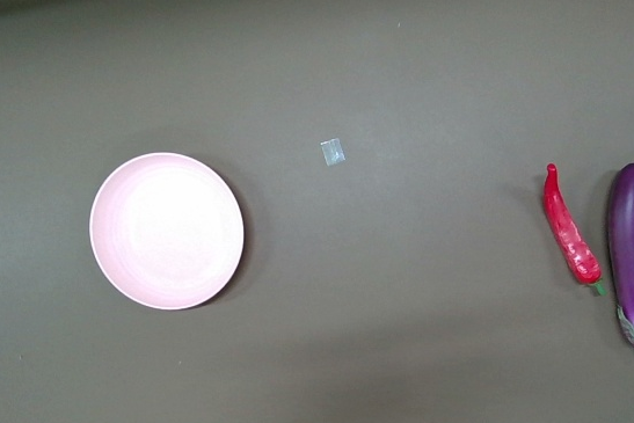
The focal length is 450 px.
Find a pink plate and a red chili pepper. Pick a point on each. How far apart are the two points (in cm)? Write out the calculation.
Pink plate: pixel (166, 217), depth: about 58.1 cm
Red chili pepper: pixel (583, 263), depth: about 55.4 cm
Difference across the image: about 53.3 cm
Depth difference = 58.1 - 55.4 = 2.7 cm
Total distance = sqrt(difference across the image^2 + depth difference^2) = sqrt(53.3^2 + 2.7^2) = 53.4 cm
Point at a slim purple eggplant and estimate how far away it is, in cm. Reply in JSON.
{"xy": [627, 205], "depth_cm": 53.0}
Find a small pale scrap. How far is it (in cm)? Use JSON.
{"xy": [334, 153], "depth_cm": 57.0}
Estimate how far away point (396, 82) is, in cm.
55.7
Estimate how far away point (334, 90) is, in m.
0.561
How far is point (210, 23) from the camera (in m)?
0.557
